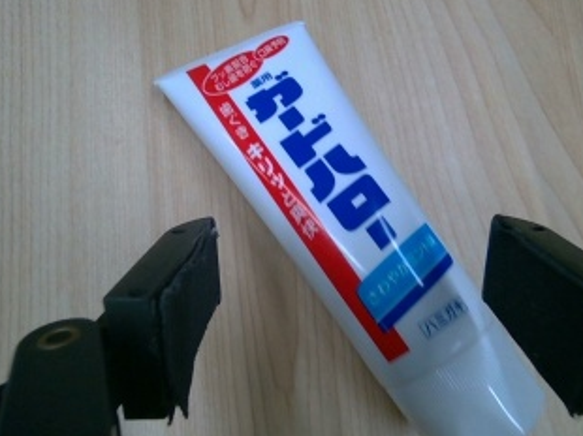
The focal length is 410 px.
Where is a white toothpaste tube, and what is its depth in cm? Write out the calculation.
Position in the image: (258, 96)
Opposite edges: (309, 281), (414, 202)
Apparent span = √((414 − 309)² + (281 − 202)²) = 131 px
Actual span ≈ 4.1 cm
Depth = focal length × actual span ÷ apparent span = 410 × 4.1 ÷ 131 = 12.8 cm
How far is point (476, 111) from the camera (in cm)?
16.9
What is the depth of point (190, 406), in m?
0.130
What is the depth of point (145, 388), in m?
0.067
